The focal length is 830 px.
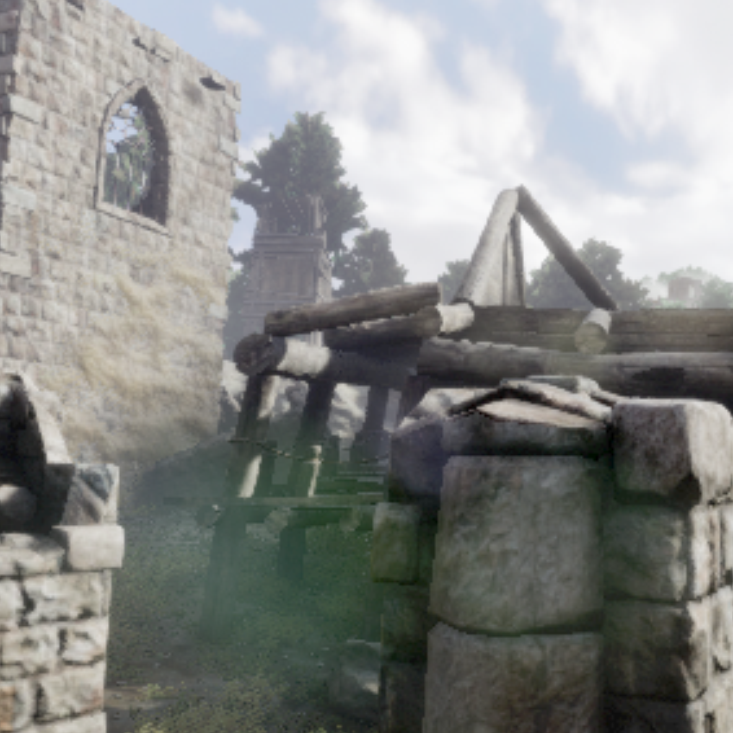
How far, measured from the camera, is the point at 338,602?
13661mm

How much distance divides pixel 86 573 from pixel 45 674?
697 millimetres

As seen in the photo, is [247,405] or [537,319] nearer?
[247,405]

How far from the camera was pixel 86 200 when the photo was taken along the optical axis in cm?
1846

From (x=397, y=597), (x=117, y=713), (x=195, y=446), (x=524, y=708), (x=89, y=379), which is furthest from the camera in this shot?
(x=195, y=446)

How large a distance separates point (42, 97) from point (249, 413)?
30.9 feet

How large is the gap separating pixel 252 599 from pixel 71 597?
7.57m

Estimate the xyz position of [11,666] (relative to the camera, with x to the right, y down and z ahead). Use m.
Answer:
(-2.25, 1.97, 5.84)

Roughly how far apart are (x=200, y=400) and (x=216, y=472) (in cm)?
206

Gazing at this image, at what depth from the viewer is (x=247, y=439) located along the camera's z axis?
11.8m

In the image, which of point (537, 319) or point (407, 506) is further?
point (537, 319)

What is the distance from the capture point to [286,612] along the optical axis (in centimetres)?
1310

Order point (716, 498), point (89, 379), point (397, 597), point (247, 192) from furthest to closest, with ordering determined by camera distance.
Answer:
point (247, 192), point (89, 379), point (397, 597), point (716, 498)

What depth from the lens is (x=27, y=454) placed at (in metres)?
6.91

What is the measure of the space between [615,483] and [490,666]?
771mm

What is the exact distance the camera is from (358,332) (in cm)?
1412

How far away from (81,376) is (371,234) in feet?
148

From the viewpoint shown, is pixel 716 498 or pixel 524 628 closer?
pixel 524 628

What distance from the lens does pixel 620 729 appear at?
274 centimetres

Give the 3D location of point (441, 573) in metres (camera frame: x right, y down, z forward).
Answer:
(0.28, 0.76, 3.00)

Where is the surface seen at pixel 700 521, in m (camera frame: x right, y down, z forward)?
(1.18, 0.55, 2.77)

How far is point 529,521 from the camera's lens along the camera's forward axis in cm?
279

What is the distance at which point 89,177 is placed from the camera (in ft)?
60.8
